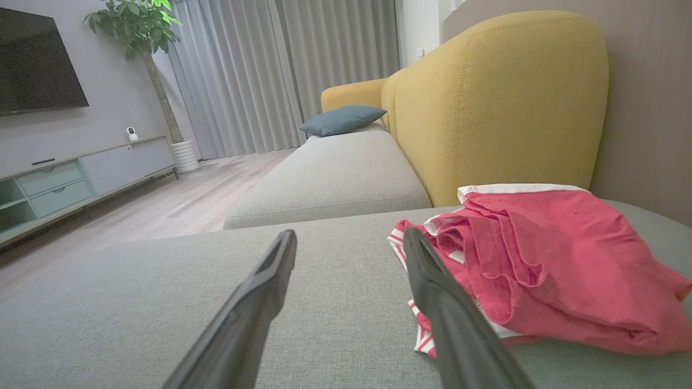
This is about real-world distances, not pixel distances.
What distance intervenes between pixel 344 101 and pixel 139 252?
2694 mm

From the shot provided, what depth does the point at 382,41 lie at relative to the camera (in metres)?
3.378

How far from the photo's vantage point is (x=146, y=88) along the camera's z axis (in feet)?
9.777

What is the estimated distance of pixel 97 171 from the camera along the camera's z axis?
2083 mm

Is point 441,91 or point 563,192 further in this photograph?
point 441,91

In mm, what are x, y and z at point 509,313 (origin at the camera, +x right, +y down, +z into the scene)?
(110, 66, 178)

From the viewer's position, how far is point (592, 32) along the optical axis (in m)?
0.443

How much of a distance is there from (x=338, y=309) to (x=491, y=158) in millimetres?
455

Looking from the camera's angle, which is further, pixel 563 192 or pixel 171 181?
pixel 171 181

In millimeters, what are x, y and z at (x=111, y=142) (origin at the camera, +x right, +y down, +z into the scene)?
(-2265, -714, 2498)

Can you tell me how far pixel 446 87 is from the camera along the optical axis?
0.534 metres

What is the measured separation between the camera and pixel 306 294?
0.947 ft

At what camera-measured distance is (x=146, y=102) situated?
2.968 metres

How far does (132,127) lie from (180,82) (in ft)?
4.132

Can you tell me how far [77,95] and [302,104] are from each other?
7.777 feet

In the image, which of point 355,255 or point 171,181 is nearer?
point 355,255

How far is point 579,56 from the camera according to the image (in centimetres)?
44.9

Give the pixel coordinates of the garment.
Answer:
(546, 264)
